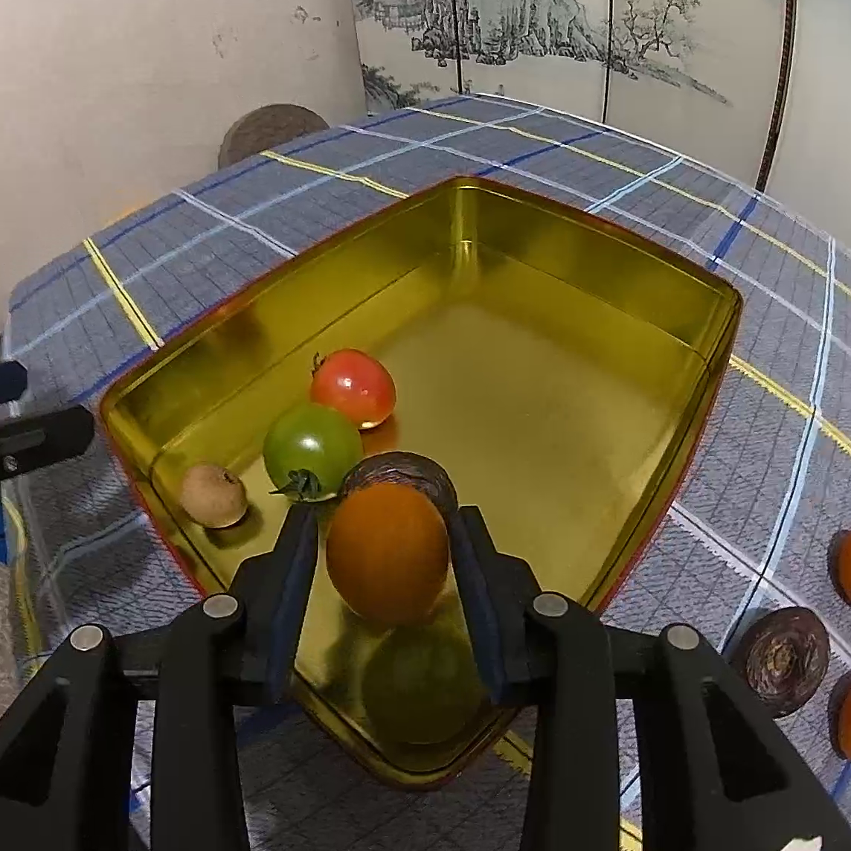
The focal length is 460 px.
Q1. I'm wondering whether the green tomato at 312,445 is less wide than 0.51 inches.
A1. No.

Q2. Kindly provide the distance between the dark wrinkled fruit at 416,471 and the small red tomato at 349,381. Reply in plain English.
A2. Approximately 2 inches.

